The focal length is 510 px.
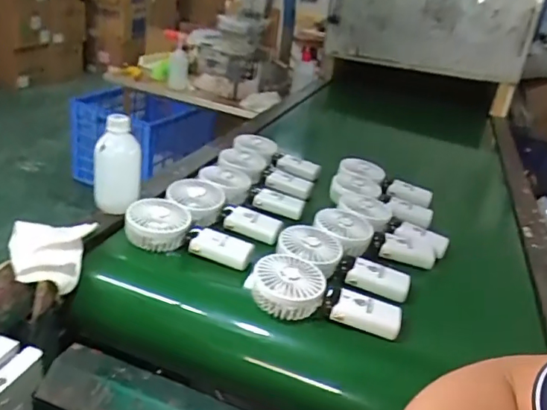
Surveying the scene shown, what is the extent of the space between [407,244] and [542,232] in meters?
0.330

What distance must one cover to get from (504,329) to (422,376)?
39.1 cm

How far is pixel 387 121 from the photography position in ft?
6.403

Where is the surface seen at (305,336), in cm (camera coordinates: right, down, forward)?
(3.9, 16.2, 62.2)

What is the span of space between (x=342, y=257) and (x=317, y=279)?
8.9 centimetres

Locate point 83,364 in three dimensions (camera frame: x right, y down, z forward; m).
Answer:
(-0.253, 0.213, 0.675)

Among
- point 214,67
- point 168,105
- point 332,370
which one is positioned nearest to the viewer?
point 332,370

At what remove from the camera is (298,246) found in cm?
68.8

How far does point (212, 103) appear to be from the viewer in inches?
64.73

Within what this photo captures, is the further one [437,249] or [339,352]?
[437,249]

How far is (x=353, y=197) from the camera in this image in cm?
84.8

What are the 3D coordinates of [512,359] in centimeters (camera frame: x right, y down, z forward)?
(18.4, 11.9, 38.9)

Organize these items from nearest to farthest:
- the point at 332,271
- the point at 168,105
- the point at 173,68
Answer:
the point at 332,271 < the point at 173,68 < the point at 168,105

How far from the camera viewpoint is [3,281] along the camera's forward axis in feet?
1.902

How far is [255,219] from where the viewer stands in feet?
2.474

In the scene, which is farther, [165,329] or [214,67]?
[214,67]

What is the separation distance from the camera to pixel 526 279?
0.867m

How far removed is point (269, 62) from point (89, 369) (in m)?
1.267

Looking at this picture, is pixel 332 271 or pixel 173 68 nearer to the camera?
pixel 332 271

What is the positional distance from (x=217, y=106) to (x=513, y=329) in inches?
43.65

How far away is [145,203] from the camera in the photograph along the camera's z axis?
70.2 centimetres

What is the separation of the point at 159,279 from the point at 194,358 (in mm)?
126

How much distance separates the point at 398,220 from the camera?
2.750ft
